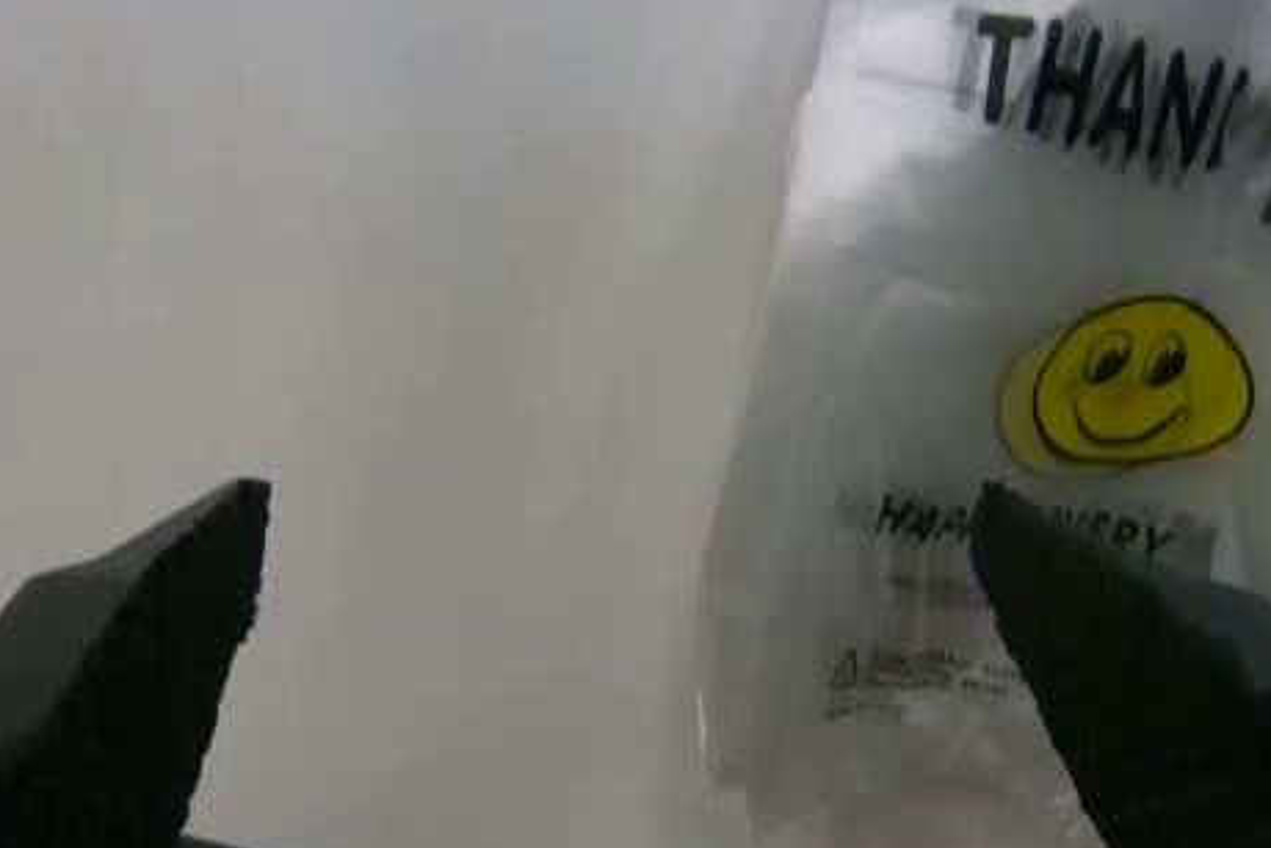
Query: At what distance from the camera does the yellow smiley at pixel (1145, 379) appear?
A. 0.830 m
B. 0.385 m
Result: B
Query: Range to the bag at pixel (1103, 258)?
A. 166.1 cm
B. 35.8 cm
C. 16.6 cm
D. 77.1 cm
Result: B
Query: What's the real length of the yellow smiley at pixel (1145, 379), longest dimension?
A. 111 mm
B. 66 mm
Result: A
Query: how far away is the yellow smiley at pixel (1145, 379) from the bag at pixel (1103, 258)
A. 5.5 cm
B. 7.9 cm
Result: A
